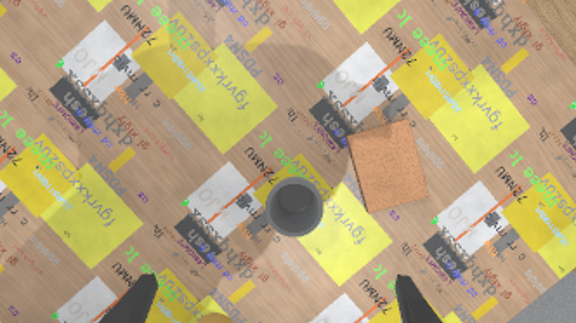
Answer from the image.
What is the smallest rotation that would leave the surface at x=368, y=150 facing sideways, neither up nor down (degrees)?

90 deg

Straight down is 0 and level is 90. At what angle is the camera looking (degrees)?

4 deg

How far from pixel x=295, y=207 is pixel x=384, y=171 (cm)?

9.2 cm

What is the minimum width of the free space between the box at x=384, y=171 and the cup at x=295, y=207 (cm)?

4.1 cm

